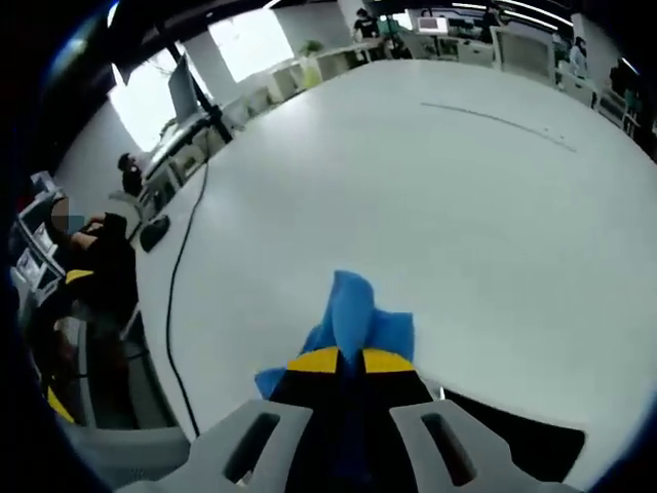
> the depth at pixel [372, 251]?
About 6.7 inches.
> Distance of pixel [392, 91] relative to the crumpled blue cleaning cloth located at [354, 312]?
About 18.8 inches.
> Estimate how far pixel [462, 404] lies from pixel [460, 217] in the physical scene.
About 5.6 inches.
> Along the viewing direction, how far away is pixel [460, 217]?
About 6.4 inches.
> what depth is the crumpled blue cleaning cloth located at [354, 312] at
About 4.5 inches.
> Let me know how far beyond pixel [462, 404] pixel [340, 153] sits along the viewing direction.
About 6.9 inches.
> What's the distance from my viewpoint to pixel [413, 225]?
About 6.8 inches.
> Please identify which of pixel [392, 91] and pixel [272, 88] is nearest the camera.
Pixel [392, 91].
